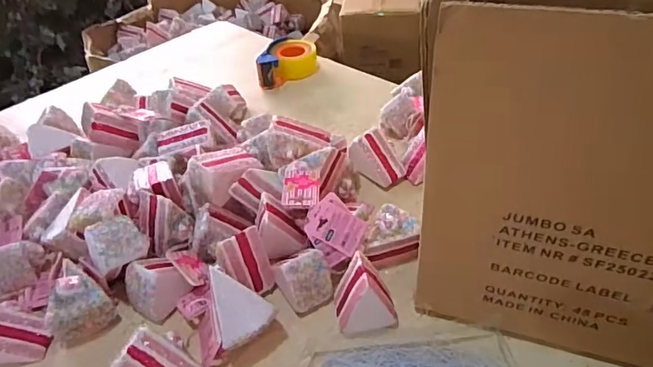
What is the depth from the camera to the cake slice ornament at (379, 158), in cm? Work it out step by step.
Opposite edges: (356, 136), (390, 189)
Real size across the line of sight ≈ 9.7 cm
Size in the image = √((390 − 356)² + (189 − 136)²) = 63 px
Focal length ≈ 470 px
Depth = focal length × real size / size in the image = 470 × 9.7 / 63 = 72.4 cm
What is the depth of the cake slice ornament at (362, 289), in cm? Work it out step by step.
Opposite edges: (360, 251), (360, 335)
Real size across the line of sight ≈ 9.3 cm
Size in the image = 335 − 251 = 84 px
Depth = focal length × real size / size in the image = 470 × 9.3 / 84 = 52.0 cm
